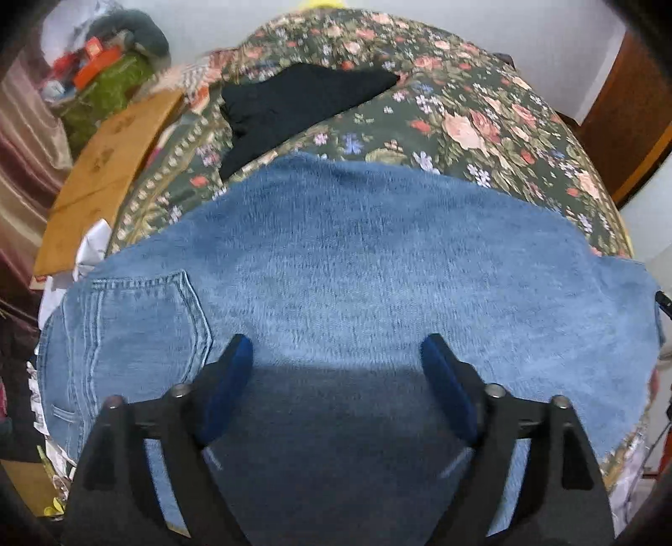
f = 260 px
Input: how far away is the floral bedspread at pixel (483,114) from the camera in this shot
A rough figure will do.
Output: about 27 centimetres
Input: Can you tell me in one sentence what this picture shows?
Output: A two-fingered gripper is held over a piece of blue denim clothing spread out on a dark green floral cover, with a folded black cloth behind it.
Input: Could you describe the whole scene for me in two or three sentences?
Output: A blue denim garment with a stitched pocket lies across a surface covered in dark green floral fabric, and a black gripper with two blue-tipped fingers reaches in from the bottom. A black cloth sits behind the denim, and a flat wooden board is on the left near a shiny striped curtain or drape. Pale walls and something brown and wooden are visible in the background.
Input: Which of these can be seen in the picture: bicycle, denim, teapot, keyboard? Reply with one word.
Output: Denim
